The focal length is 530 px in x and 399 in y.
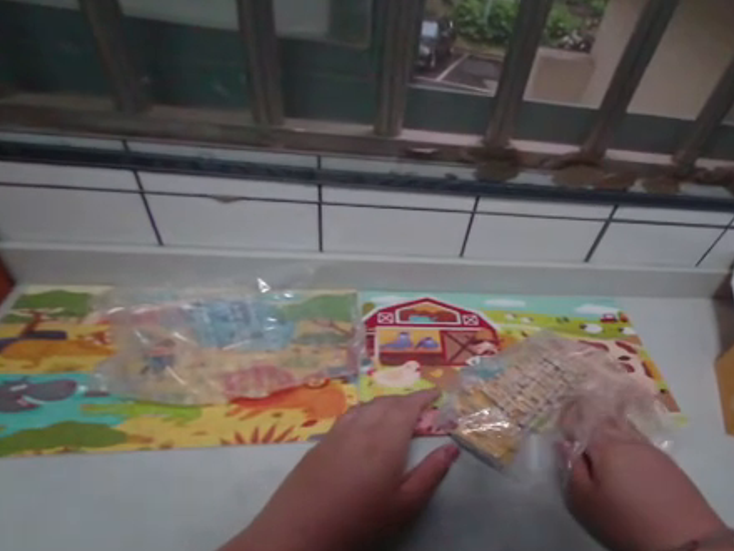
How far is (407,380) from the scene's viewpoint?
496mm

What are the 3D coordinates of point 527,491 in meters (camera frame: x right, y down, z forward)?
(0.126, 0.229, 0.397)

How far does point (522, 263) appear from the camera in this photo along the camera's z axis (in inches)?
23.27

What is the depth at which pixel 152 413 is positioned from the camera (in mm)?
455

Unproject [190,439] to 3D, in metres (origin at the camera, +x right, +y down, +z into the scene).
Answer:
(-0.129, 0.168, 0.437)

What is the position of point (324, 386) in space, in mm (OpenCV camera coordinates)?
(-35, 132, 487)

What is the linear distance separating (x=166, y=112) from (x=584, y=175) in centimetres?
37.4

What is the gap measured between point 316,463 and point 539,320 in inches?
12.91

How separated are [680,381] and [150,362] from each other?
0.507 metres

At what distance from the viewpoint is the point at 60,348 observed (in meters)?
0.517

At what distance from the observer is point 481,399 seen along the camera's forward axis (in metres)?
0.438

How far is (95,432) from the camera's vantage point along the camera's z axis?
1.447 feet

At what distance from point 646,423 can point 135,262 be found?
520mm

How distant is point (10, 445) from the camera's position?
1.425 ft

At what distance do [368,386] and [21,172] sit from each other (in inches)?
14.21

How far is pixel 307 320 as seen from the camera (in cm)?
55.7

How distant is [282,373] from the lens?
0.485 m
